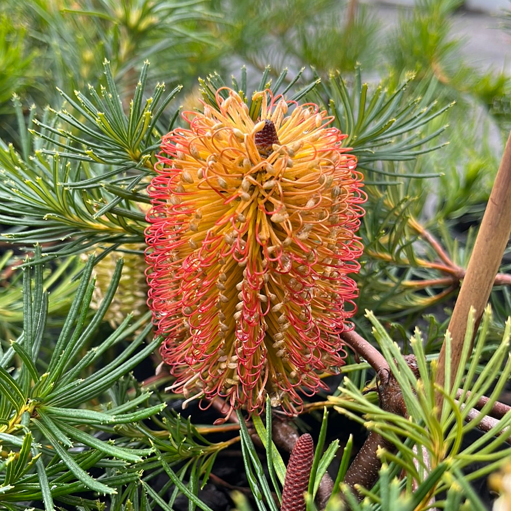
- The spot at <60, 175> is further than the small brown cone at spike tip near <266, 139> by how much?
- 5.2 cm.
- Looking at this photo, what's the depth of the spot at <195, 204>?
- 32.5 cm.
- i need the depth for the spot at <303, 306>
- 33.3 cm.
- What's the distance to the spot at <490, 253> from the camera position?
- 28.7 cm.
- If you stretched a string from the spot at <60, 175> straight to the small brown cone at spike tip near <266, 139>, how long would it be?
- 10.7 cm.
